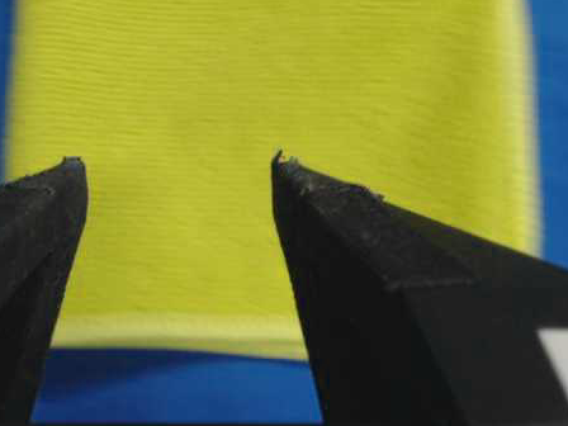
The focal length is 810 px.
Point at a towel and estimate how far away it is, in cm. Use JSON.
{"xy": [277, 42], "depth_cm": 22.3}
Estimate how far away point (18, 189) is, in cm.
13.8
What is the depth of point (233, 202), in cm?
21.5
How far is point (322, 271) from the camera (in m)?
0.129
